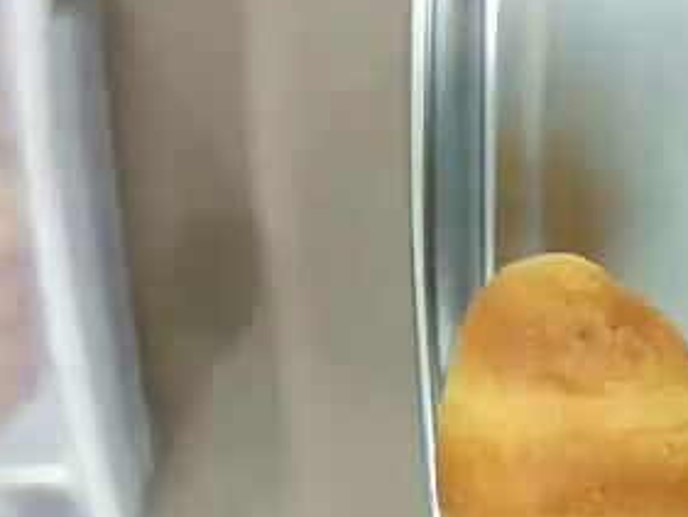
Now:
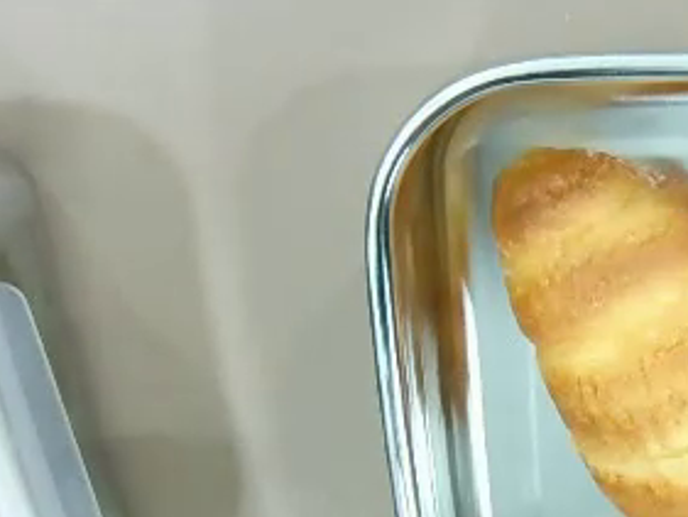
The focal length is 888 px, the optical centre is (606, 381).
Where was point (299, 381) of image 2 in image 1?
[327, 184]
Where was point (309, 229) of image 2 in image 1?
[352, 39]
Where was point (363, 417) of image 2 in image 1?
[383, 222]
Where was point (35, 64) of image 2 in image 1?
out of view
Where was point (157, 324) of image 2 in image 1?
[201, 127]
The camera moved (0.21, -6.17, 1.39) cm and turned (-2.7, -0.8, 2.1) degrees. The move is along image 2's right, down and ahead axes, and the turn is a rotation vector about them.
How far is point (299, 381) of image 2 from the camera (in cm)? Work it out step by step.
Same point in image 1: (327, 184)
Lens distortion: too large to triangulate
Depth ≈ 21.5 cm
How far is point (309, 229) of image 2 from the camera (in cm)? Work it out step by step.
Same point in image 1: (352, 39)
Lens distortion: too large to triangulate
Depth ≈ 19.8 cm
